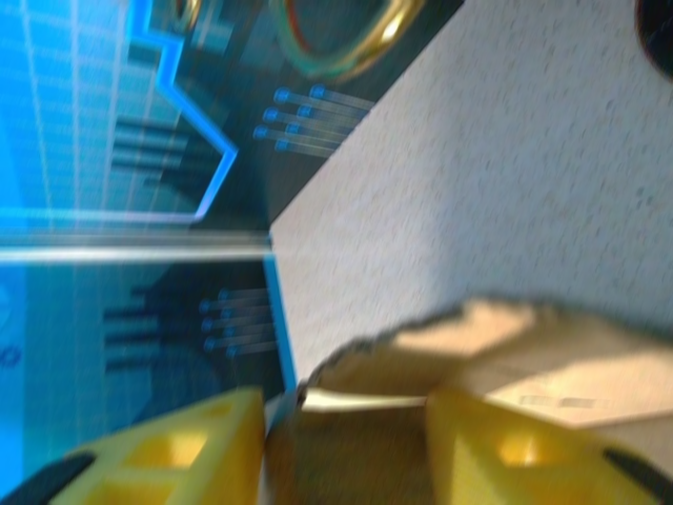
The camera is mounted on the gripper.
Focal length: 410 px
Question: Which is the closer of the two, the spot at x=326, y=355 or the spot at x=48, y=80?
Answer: The spot at x=48, y=80

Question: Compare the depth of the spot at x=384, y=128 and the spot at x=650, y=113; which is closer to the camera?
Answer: The spot at x=650, y=113

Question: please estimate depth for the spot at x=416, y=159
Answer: 476 millimetres

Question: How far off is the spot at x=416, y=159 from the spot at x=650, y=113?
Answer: 232 millimetres

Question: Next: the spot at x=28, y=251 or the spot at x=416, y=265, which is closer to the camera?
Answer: The spot at x=416, y=265

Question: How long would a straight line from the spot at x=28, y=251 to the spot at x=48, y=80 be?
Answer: 360 millimetres

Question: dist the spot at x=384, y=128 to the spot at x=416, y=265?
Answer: 182 millimetres

